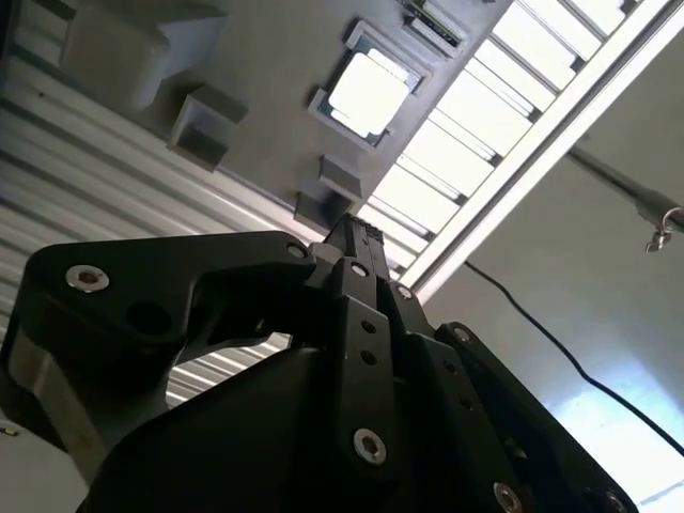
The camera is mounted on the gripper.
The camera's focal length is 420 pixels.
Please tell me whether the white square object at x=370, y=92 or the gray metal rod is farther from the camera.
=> The gray metal rod
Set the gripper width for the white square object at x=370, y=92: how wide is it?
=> 1.7in
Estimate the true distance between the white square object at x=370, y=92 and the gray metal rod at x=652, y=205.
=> 14.8in
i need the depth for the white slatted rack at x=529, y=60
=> 11.2in
